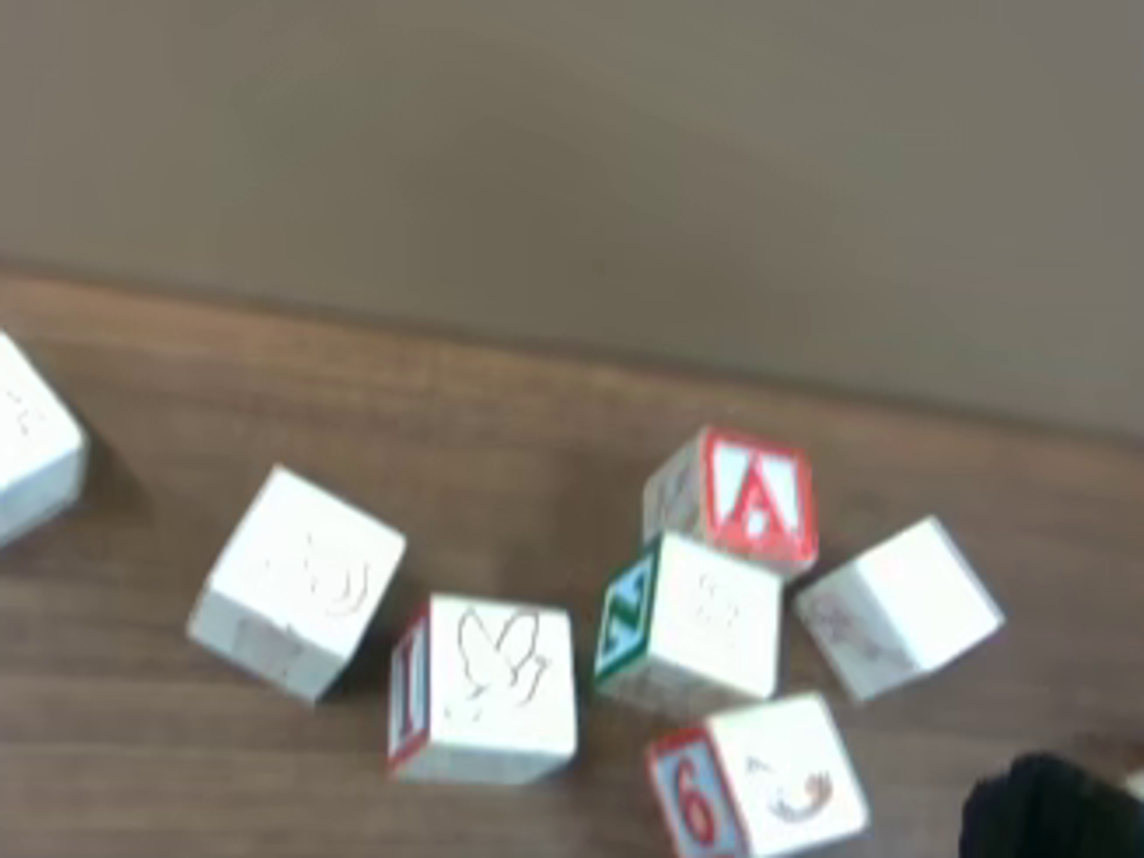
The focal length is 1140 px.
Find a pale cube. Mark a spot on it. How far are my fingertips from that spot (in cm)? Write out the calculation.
Where the fingertips would meet: at (445, 811), depth ≈ 9.5 cm
Pale cube: at (309, 558), depth ≈ 21.6 cm
Ahead = object depth - fingertip depth = 21.6 - 9.5 = 12.1 cm
Right of the fingertips ≈ -2.7 cm
Down from the fingertips ≈ -0.5 cm
Straight-line distance = sqrt(ahead^2 + right^2 + down^2) = sqrt(12.1^2 + (-2.7)^2 + (-0.5)^2) = 12.4 cm
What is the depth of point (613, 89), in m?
0.23
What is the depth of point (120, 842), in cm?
20.8
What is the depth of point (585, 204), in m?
0.26
